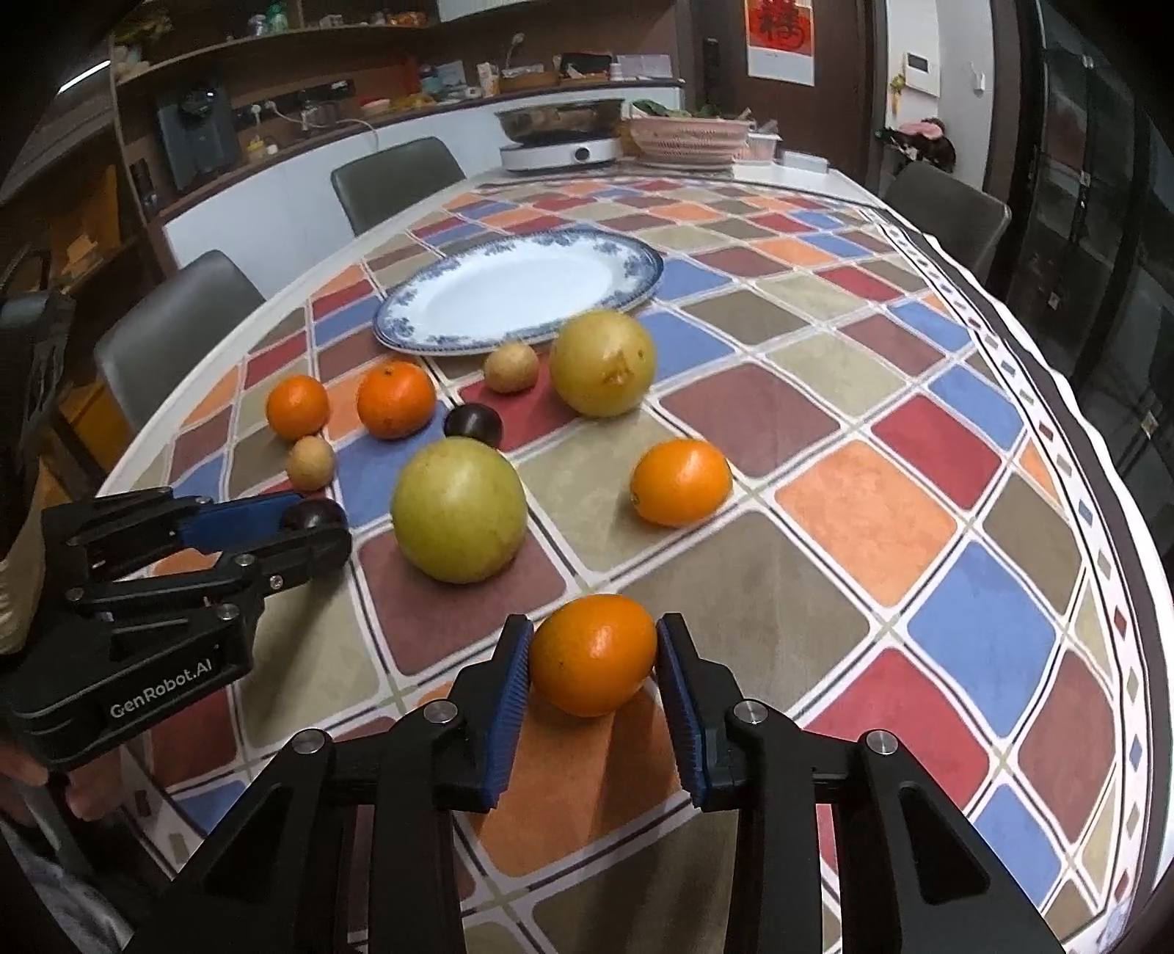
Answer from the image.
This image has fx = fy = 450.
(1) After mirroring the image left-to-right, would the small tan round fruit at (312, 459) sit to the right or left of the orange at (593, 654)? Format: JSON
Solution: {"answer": "right"}
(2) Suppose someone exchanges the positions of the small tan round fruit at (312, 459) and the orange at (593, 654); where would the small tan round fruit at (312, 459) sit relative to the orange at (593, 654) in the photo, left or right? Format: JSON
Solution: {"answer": "right"}
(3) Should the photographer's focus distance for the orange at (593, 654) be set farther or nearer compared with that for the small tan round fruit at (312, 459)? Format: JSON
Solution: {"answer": "nearer"}
